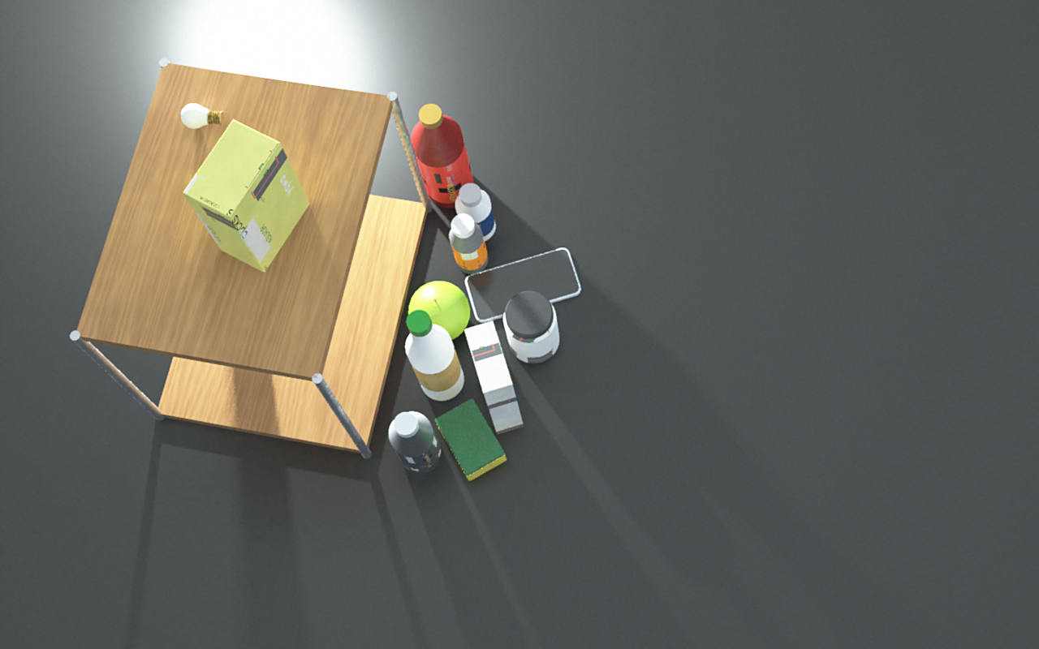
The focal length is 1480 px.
(1) Roughly how far is the phone at (519,277) from the box at (494,377) in the actual scene?
1) 0.18 meters
2) 0.60 meters
3) 0.27 meters
4) 0.40 meters
Solution: 3) 0.27 meters
(2) Find the distance between the point at (663,490) and the camera.
1) 1.95 meters
2) 2.88 meters
Solution: 1) 1.95 meters
(3) Is the separation between the bulb at (200,116) and the camera under 2.9 meters?
1) Yes
2) No
Solution: 1) Yes
(4) How far away does the point at (260,377) sit from the point where this was shot?
1) 0.46 meters
2) 0.76 meters
3) 2.03 meters
4) 1.24 meters
Solution: 3) 2.03 meters
(5) Camera distance of the box at (494,377)?
1) 1.20 meters
2) 0.78 meters
3) 1.83 meters
Solution: 3) 1.83 meters
(6) What's the camera depth reading for the jar at (532,327)?
1) 1.93 meters
2) 1.00 meters
Solution: 1) 1.93 meters
(7) Checking: how far is the point at (361,343) from my camera right now?
1) 3.53 meters
2) 2.04 meters
Solution: 2) 2.04 meters
